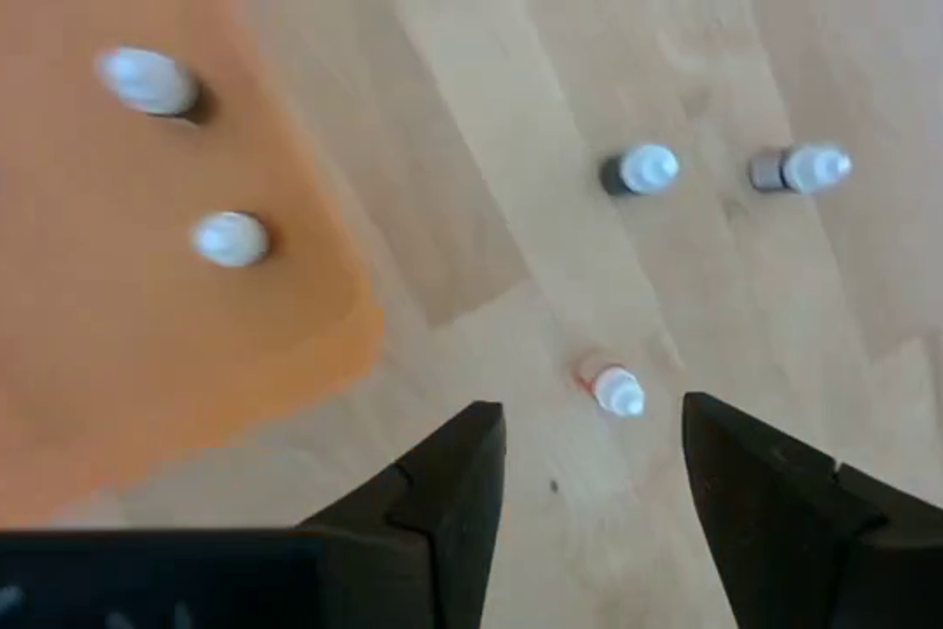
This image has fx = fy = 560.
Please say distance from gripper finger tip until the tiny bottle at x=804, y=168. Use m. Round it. 0.18 m in a straight line.
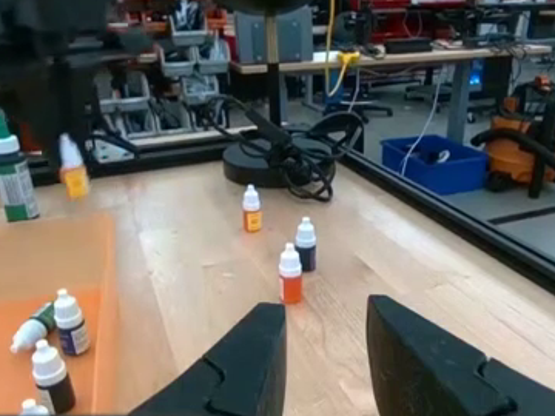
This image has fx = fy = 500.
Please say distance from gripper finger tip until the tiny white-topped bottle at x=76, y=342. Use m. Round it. 0.29 m in a straight line.
